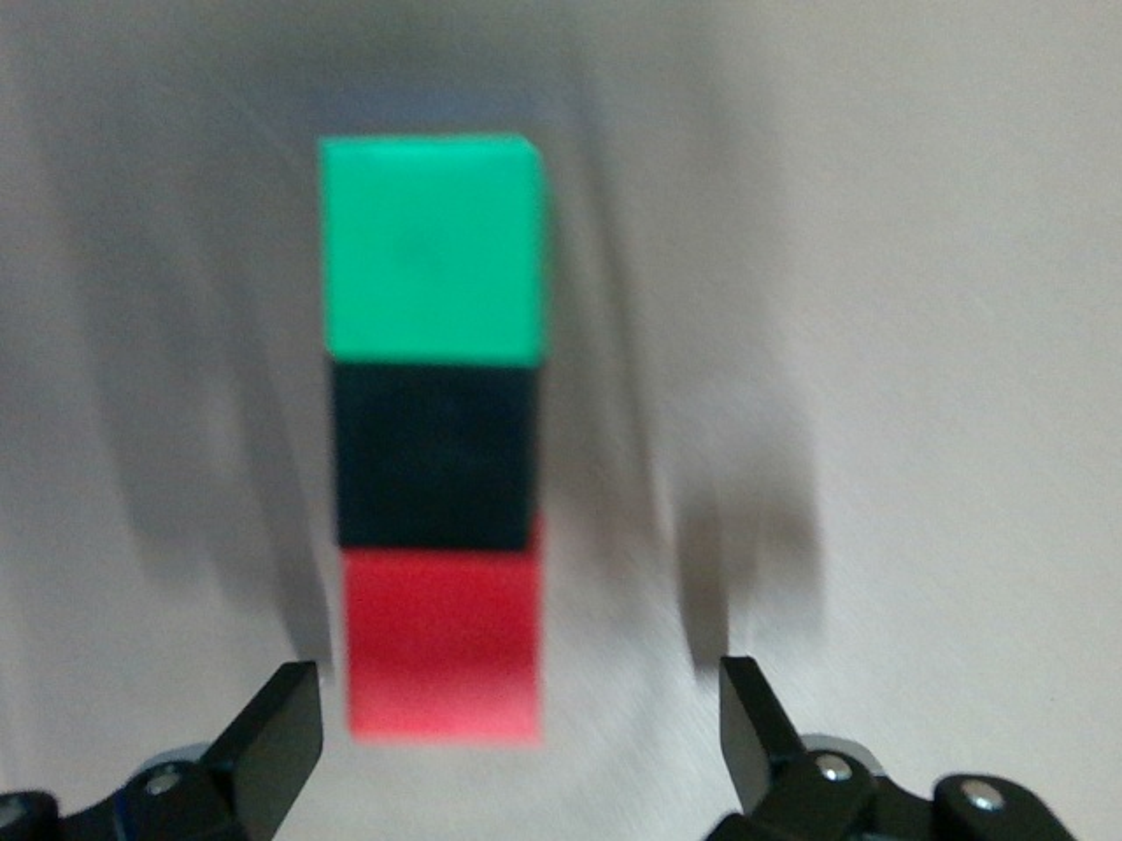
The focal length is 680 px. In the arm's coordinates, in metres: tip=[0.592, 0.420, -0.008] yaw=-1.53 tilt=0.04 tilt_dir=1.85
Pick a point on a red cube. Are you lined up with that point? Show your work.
Red cube: pixel (442, 643)
Spot straight below the gripper: (520, 670)
Gap right in the image ~ -0.011 m
Gap up in the image ~ 0.023 m
Image right, in the arm's axes = (cos(yaw), sin(yaw)) = (cos(-1.53), sin(-1.53)) = (0.041, -0.999)
Image up, in the arm's axes = (-sin(yaw), cos(yaw)) = (0.999, 0.041)
Move = gap right * image right + gap up * image up = -0.011 * (0.041, -0.999) + 0.023 * (0.999, 0.041) = (0.023, 0.012) m
Goal = tip + move = (0.592, 0.420) + (0.023, 0.012) = (0.615, 0.432) m
Length of the move = sqrt(0.023**2 + 0.012**2) = 0.026 m
Lined up (within 0.02 m)? 0.026 >= 0.02, so no
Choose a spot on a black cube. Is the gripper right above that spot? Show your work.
Black cube: pixel (435, 454)
Spot straight below the gripper: (520, 670)
Gap right in the image ~ -0.011 m
Gap up in the image ~ 0.059 m
Image right, in the arm's axes = (cos(yaw), sin(yaw)) = (cos(-1.53), sin(-1.53)) = (0.041, -0.999)
Image up, in the arm's axes = (-sin(yaw), cos(yaw)) = (0.999, 0.041)
Move = gap right * image right + gap up * image up = -0.011 * (0.041, -0.999) + 0.059 * (0.999, 0.041) = (0.058, 0.013) m
Goal = tip + move = (0.592, 0.420) + (0.058, 0.013) = (0.650, 0.433) m
Length of the move = sqrt(0.058**2 + 0.013**2) = 0.059 m
Lined up (within 0.02 m)? 0.059 >= 0.02, so no
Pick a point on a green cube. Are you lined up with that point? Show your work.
Green cube: pixel (432, 251)
Spot straight below the gripper: (520, 670)
Gap right in the image ~ -0.009 m
Gap up in the image ~ 0.094 m
Image right, in the arm's axes = (cos(yaw), sin(yaw)) = (cos(-1.53), sin(-1.53)) = (0.041, -0.999)
Image up, in the arm's axes = (-sin(yaw), cos(yaw)) = (0.999, 0.041)
Move = gap right * image right + gap up * image up = -0.009 * (0.041, -0.999) + 0.094 * (0.999, 0.041) = (0.094, 0.013) m
Goal = tip + move = (0.592, 0.420) + (0.094, 0.013) = (0.686, 0.433) m
Length of the move = sqrt(0.094**2 + 0.013**2) = 0.095 m
Lined up (within 0.02 m)? 0.095 >= 0.02, so no
